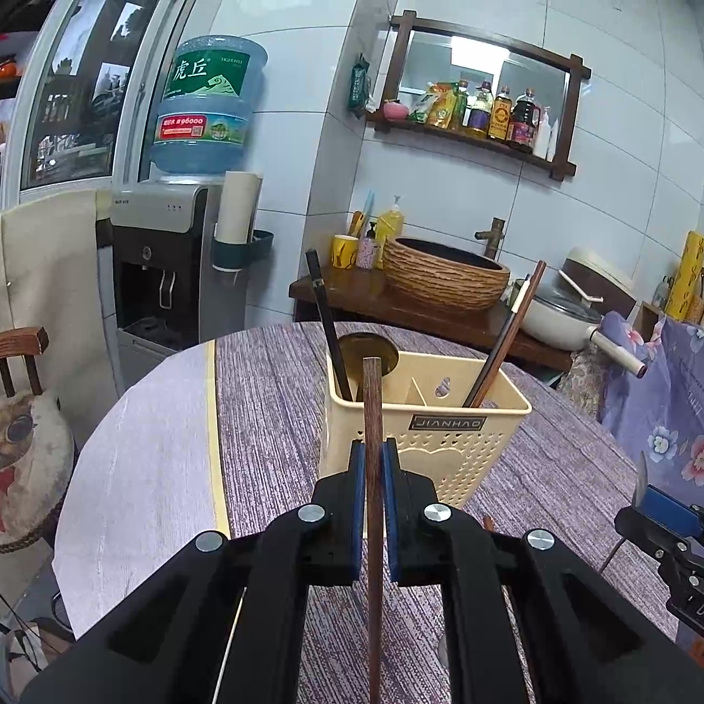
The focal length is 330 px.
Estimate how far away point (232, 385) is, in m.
0.403
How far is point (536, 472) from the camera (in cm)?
37.9
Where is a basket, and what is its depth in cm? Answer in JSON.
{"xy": [448, 443], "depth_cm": 21.2}
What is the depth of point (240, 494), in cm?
27.4
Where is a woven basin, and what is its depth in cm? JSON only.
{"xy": [448, 277], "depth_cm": 78.6}
